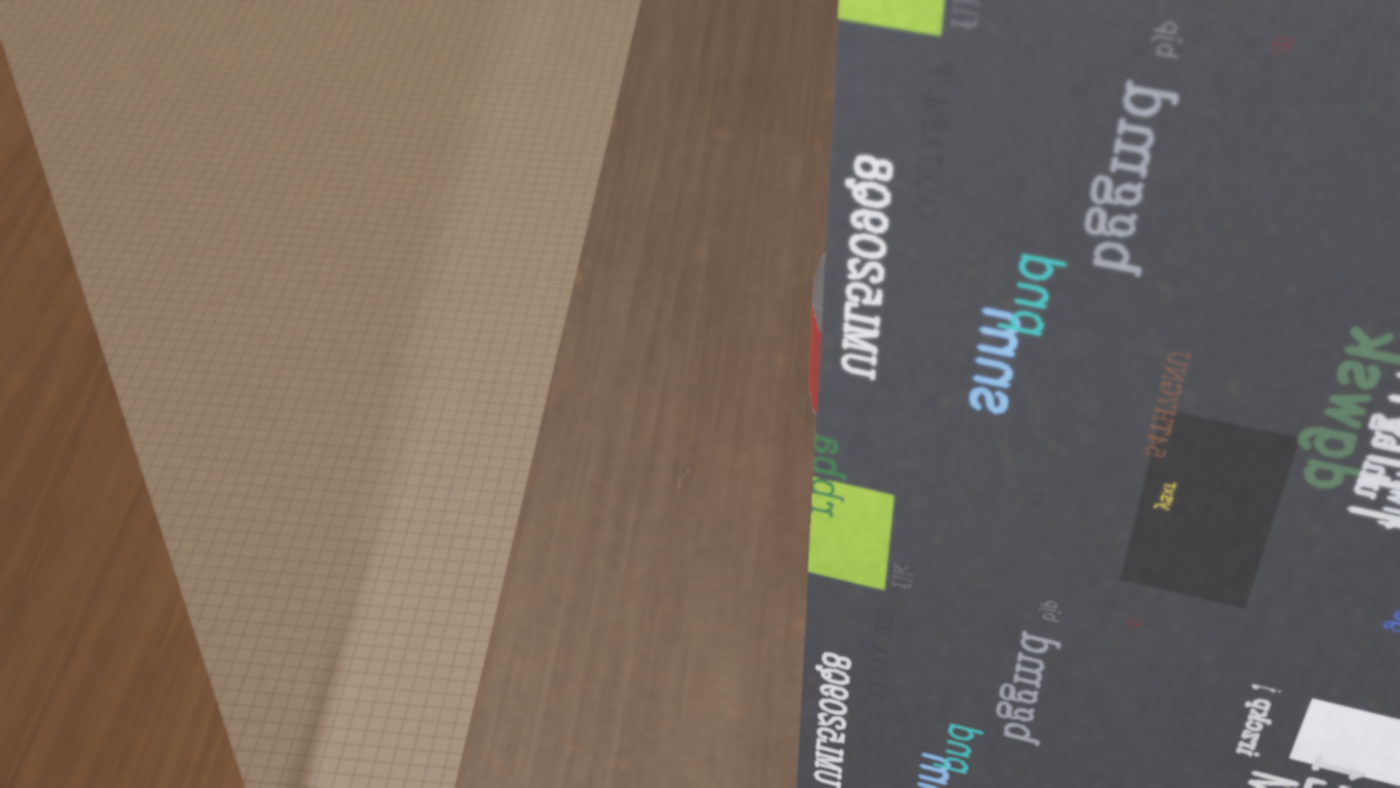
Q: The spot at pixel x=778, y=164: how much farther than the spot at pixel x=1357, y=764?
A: 26.2cm
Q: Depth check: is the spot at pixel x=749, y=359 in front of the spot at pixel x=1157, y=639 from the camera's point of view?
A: no
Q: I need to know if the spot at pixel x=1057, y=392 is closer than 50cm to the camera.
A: yes
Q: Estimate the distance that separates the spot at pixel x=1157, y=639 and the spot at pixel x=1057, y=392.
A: 4.1cm
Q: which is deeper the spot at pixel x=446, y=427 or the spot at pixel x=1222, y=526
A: the spot at pixel x=446, y=427
